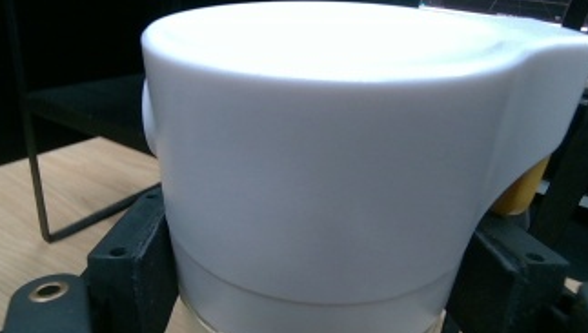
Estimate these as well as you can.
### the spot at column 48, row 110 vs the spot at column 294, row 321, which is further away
The spot at column 48, row 110

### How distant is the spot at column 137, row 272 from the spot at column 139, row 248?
Approx. 0.4 cm

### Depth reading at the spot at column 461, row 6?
Approx. 158.1 cm

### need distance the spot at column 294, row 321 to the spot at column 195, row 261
Approx. 2.0 cm

